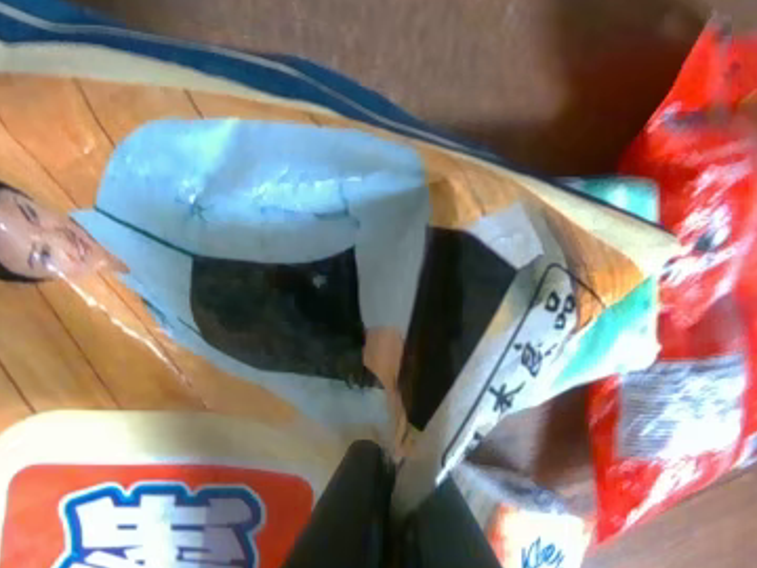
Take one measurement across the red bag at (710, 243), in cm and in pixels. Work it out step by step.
True size ≈ 14.9 cm
Edges: (675, 501), (739, 36)
Apparent size = sqrt((739 - 675)^2 + (501 - 36)^2) = 469 px
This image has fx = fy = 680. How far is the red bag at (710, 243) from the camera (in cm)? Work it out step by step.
Distance = focal length * true size / apparent size = 680 * 14.9 / 469 = 21.6 cm
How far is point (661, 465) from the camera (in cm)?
20.7
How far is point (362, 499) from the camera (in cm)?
7.4
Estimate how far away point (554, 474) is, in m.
0.22
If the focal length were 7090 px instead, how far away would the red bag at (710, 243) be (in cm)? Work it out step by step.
Distance = focal length * true size / apparent size = 7090 * 14.9 / 469 = 225.2 cm
